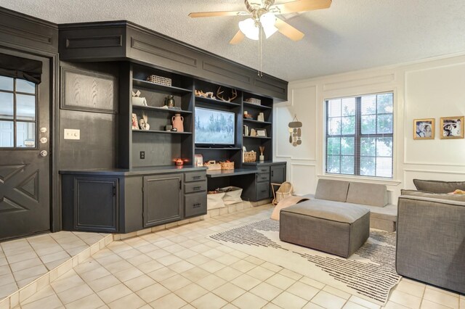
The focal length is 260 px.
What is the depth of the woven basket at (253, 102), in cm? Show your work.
Endpoints: (245, 99), (261, 102)
Physical span ≈ 33.8 cm
Span in pixels = √((261 − 245)² + (102 − 99)²) = 16 px
Depth = focal length × physical span / span in pixels = 260 × 33.8 / 16 = 549.2 cm
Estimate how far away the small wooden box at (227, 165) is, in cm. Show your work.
Endpoints: (220, 165), (234, 165)
Physical span ≈ 26.1 cm
Span in pixels = 234 − 220 = 14 px
Depth = focal length × physical span / span in pixels = 260 × 26.1 / 14 = 484.7 cm
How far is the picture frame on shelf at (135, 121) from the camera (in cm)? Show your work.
Endpoints: (134, 113), (135, 129)
Physical span ≈ 22.8 cm
Span in pixels = √((135 − 134)² + (129 − 113)²) = 16 px
Depth = focal length × physical span / span in pixels = 260 × 22.8 / 16 = 370.5 cm
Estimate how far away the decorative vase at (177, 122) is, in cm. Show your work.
Endpoints: (177, 113), (178, 132)
Physical span ≈ 29.6 cm
Span in pixels = √((178 − 177)² + (132 − 113)²) = 19 px
Depth = focal length × physical span / span in pixels = 260 × 29.6 / 19 = 405.1 cm
